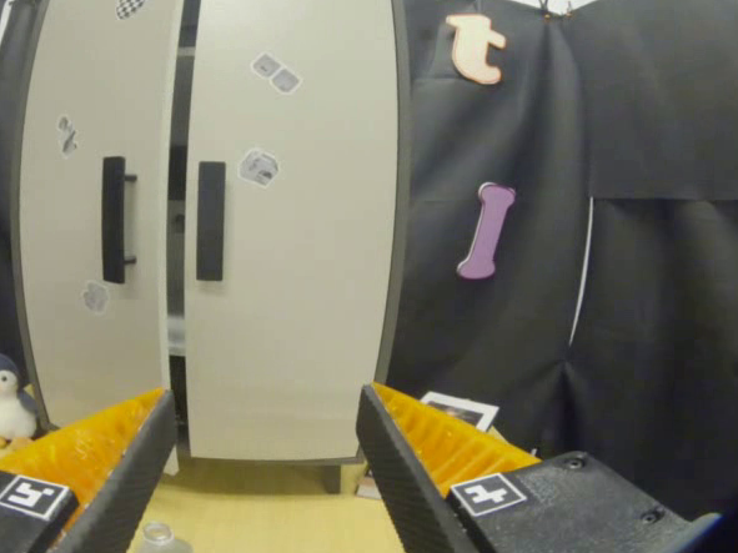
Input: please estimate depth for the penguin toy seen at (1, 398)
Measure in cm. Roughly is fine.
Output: 41 centimetres
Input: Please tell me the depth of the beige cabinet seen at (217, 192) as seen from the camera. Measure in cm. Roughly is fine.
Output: 37 centimetres
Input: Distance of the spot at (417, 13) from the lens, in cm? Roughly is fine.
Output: 95 centimetres
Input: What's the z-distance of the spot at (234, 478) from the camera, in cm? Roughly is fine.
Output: 64 centimetres
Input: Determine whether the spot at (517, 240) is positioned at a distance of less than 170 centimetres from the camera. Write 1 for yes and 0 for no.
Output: 1
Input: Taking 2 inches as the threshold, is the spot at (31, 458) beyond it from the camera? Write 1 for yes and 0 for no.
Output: 1
